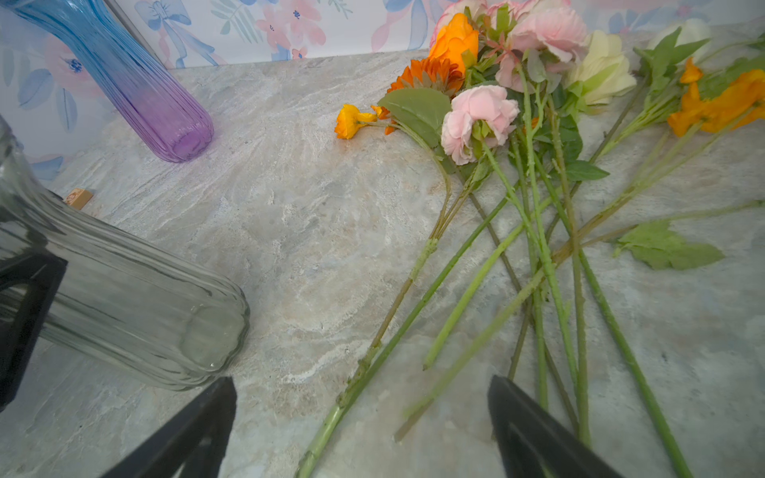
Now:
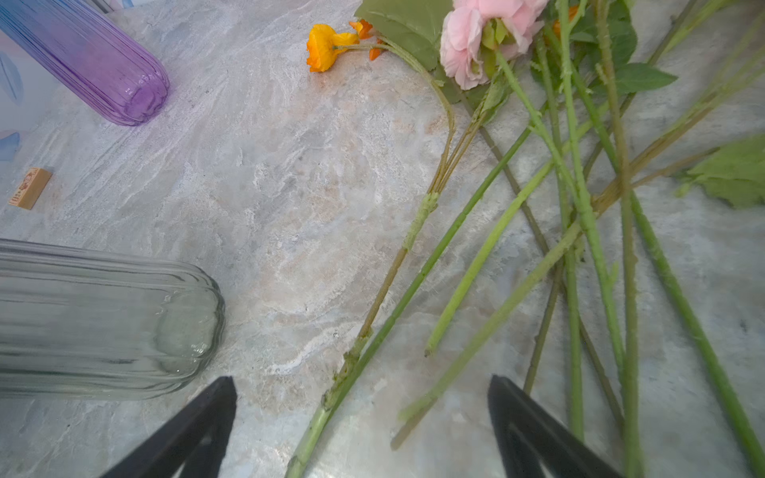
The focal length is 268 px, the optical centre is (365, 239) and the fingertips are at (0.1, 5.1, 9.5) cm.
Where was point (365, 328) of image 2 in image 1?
[376, 341]
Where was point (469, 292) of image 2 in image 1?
[459, 320]
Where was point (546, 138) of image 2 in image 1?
[519, 206]
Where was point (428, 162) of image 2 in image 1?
[428, 215]
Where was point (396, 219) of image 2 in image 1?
[402, 258]
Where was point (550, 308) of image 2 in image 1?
[522, 336]
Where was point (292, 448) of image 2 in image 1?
[303, 449]
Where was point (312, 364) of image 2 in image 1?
[324, 375]
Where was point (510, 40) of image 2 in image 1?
[492, 135]
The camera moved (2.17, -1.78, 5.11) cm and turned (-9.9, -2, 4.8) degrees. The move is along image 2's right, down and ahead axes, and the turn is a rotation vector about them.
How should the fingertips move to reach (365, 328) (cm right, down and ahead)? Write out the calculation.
In image 1: (376, 341)
Lens distortion: small
With the camera's turn undone = (376, 341) rotated by (9.9, 2, -4.8) degrees = (391, 289)
Parallax in y = 289 - 328 = -39 px
Pixels from centre = 289 - 239 = 50 px
Depth = (focal length * move down - pixels from centre * move ahead) / parallax = (268 * (-1.78) - 50 * 5.11) / (-39) = (-477.04 - 255.5) / (-39) = -732.54 / (-39) = 18.8 cm
Right of the camera: about 0.0 cm
Down from the camera: about 5.9 cm
From the fingertips = (right, down, depth) - fingertips = (0.0, 5.9, 18.8) - (0.1, 5.1, 9.5) = (-0.1, 0.8, 9.3) cm
Between the fingers? no
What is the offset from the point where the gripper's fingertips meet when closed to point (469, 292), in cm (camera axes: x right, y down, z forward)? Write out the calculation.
In image 1: (459, 320)
Lens distortion: small, but non-square pixels can throw off triangulation
Depth: about 19.9 cm
Right of the camera: about 7.7 cm
Down from the camera: about 3.7 cm
From the fingertips = (right, down, depth) - fingertips = (7.7, 3.7, 19.9) - (0.1, 5.1, 9.5) = (7.6, -1.4, 10.4) cm
Between the fingers? no
